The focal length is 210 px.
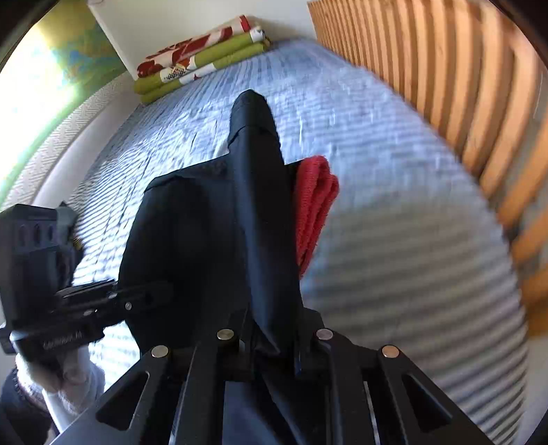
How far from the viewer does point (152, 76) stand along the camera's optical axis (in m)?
0.926

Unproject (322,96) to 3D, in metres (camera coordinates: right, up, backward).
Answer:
(0.104, 0.276, -0.401)

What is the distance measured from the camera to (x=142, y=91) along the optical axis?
993mm

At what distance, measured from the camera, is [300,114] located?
37.7 centimetres

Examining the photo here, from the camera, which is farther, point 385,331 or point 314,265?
point 314,265

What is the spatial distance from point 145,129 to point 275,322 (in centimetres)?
95.9

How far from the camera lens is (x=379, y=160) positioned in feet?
0.864

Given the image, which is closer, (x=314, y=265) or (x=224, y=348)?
(x=224, y=348)

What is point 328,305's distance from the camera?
190 mm

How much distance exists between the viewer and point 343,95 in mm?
386

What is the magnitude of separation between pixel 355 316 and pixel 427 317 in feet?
0.246

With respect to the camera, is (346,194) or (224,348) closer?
(224,348)

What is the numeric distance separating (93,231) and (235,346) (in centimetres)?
59.0

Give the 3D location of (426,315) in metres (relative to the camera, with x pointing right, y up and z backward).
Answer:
(0.145, -0.085, -0.152)

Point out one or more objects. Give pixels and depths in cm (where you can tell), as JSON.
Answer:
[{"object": "pants", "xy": [211, 240]}, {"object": "blue striped bedspread", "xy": [395, 205], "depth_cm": 22.2}, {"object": "folded red cloth", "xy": [315, 205]}]

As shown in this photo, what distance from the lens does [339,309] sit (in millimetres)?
184

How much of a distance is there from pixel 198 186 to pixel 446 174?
0.991ft

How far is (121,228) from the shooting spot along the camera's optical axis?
14.46 inches
